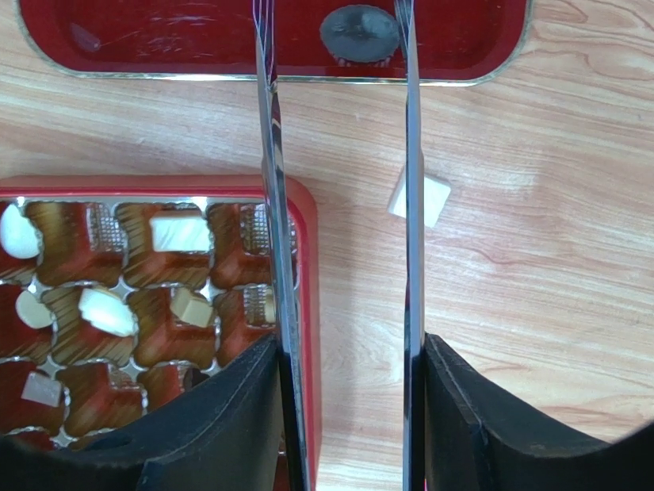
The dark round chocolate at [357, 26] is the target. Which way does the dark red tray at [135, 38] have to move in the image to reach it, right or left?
Right.
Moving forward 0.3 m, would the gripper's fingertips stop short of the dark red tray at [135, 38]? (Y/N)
N.
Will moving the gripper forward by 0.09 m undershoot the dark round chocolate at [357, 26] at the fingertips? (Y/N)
Y.
